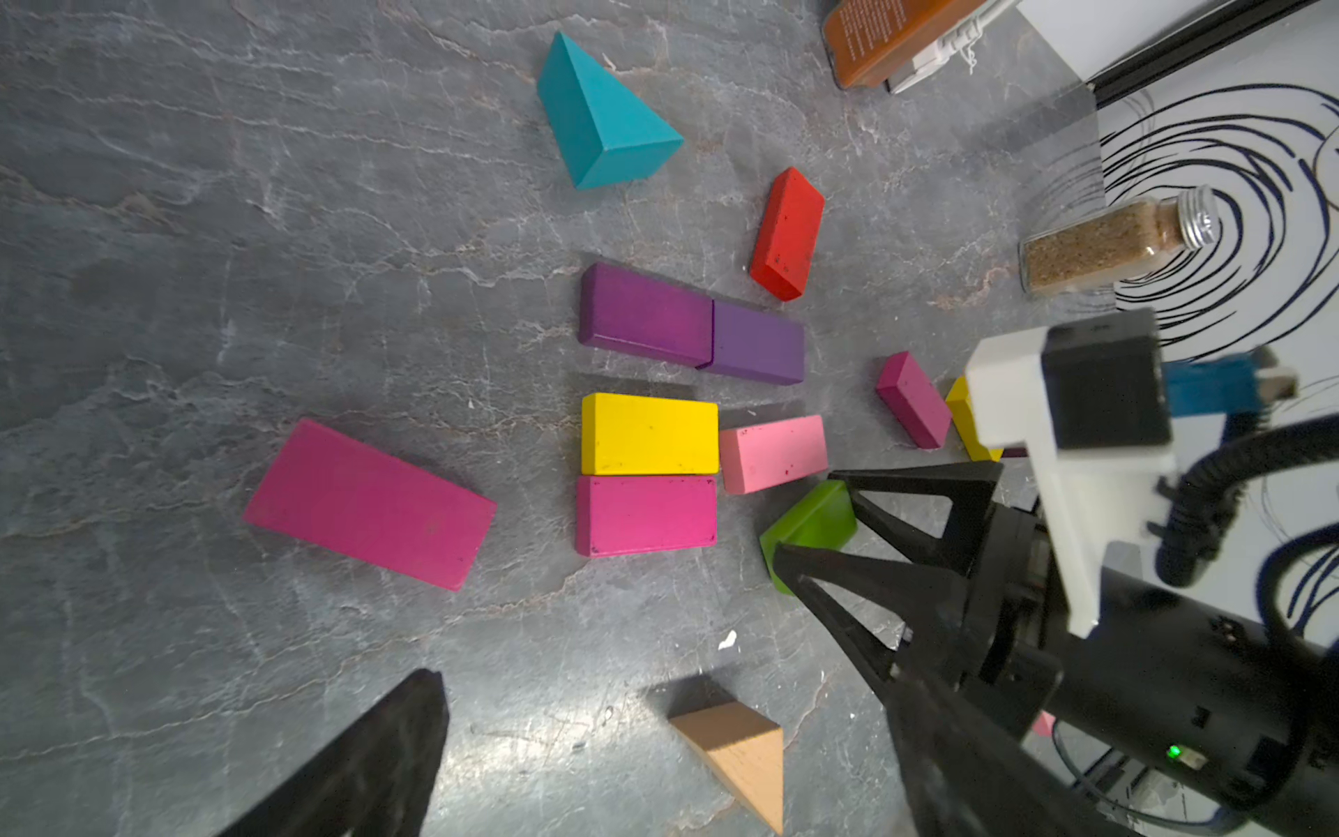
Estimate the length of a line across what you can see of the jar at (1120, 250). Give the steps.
Real size ~ 5.7 cm
Edges: (1107, 208), (1130, 278)
Apparent size = sqrt((1130 - 1107)**2 + (278 - 208)**2) = 74 px
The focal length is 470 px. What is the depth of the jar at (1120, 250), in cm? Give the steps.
Depth = focal length * real size / apparent size = 470 * 5.7 / 74 = 36.2 cm
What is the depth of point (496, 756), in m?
0.16
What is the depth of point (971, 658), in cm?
15.6
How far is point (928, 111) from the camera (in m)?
0.37
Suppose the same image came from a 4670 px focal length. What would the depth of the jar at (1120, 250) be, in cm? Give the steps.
Depth = focal length * real size / apparent size = 4670 * 5.7 / 74 = 359.7 cm
